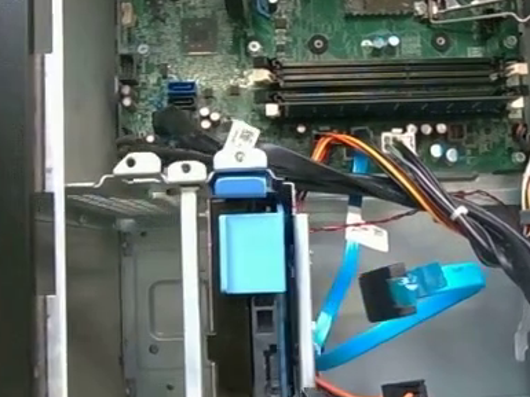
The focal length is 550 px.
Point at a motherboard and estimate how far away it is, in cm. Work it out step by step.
Location: (270, 13)
Edges: (119, 30), (518, 30)
Apparent size = 518 - 119 = 399 px
Real size ≈ 24.2 cm
Depth = focal length * real size / apparent size = 550 * 24.2 / 399 = 33.4 cm
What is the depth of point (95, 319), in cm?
27.4
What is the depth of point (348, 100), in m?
0.309
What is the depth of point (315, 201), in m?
0.299
